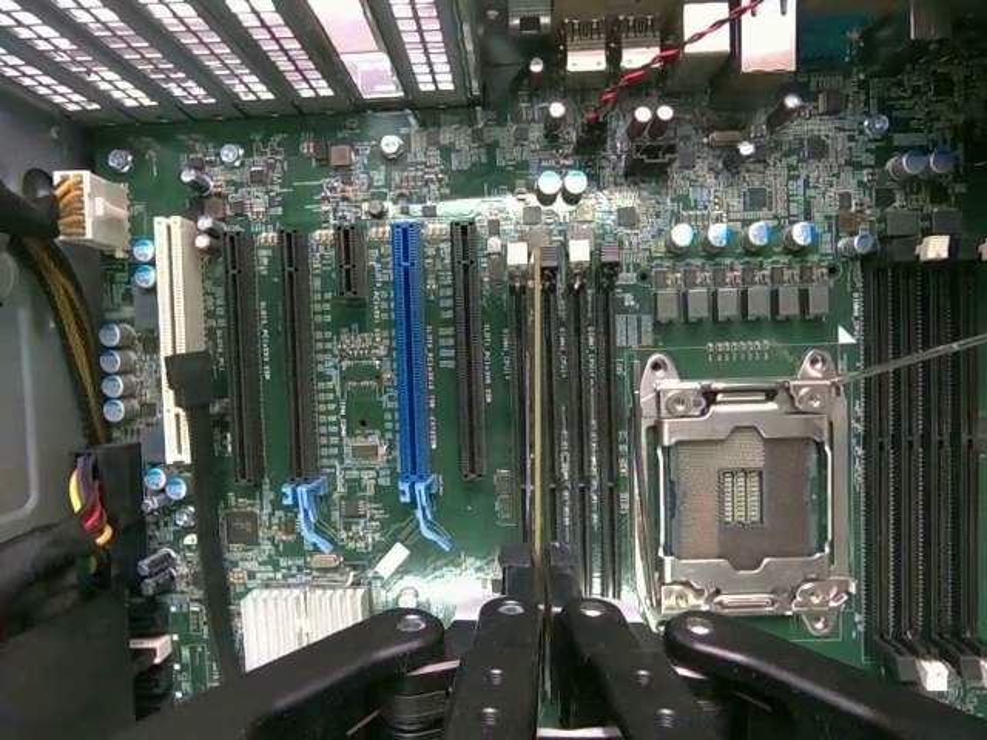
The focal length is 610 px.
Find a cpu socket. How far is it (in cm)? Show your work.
Position in the image: (745, 470)
Edges: (742, 381), (747, 614)
Size in pixels = √((747 - 742)² + (614 - 381)²) = 233 px
Real size ≈ 8.3 cm
Depth = focal length × real size / size in pixels = 610 × 8.3 / 233 = 21.7 cm
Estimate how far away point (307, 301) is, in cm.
21.9
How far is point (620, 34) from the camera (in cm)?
19.8
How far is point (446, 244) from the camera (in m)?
0.219
